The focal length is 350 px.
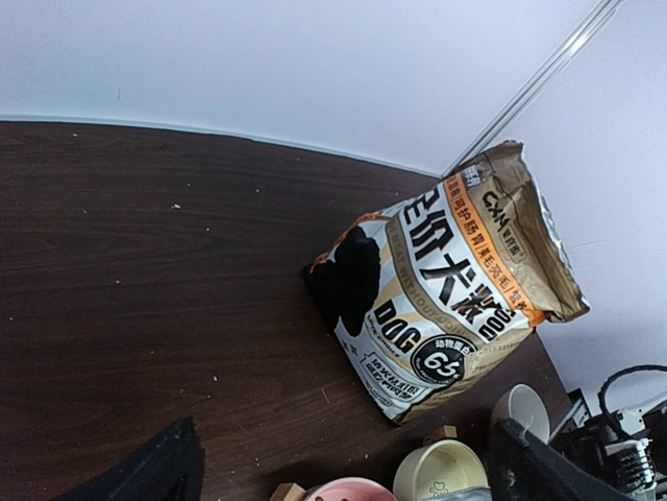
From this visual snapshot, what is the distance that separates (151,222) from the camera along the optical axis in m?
0.40

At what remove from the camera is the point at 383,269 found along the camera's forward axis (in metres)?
0.34

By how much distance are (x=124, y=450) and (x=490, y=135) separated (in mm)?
1033

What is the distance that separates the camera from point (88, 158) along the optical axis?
39.3cm

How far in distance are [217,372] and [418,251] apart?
23.8cm

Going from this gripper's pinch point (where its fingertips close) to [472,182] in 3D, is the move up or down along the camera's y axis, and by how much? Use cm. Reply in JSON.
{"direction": "up", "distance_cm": 12.1}

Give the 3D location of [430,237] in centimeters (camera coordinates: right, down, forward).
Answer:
(7.7, -2.1, 30.0)

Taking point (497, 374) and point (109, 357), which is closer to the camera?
point (109, 357)

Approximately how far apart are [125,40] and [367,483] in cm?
64.2

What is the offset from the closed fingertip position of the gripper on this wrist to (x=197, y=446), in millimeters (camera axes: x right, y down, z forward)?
(-47, 5, 0)

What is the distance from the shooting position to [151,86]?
1.505 ft

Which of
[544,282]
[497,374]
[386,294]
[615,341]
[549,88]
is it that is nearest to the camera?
[544,282]

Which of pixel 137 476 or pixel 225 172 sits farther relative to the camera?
pixel 225 172

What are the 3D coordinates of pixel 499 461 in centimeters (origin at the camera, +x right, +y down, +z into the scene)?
(4.6, 5.9, 8.4)

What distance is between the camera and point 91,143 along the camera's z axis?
0.41 metres

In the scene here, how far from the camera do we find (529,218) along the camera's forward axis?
25.7cm

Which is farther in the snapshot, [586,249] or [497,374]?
[586,249]

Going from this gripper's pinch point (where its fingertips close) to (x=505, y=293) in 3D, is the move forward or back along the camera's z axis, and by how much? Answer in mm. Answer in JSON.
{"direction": "forward", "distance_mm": 197}

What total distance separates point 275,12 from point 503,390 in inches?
29.45

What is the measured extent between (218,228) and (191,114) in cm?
24.7

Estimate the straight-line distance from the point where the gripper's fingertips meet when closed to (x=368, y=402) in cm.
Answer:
34.7

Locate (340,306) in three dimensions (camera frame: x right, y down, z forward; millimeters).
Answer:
(-3, 52, 408)

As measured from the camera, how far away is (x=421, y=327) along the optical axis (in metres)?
0.32

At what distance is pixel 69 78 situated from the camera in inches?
14.60

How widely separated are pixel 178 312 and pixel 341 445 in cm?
23.5

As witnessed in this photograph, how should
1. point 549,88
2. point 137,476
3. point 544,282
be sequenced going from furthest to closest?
point 549,88
point 544,282
point 137,476

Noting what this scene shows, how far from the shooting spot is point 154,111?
0.50 metres
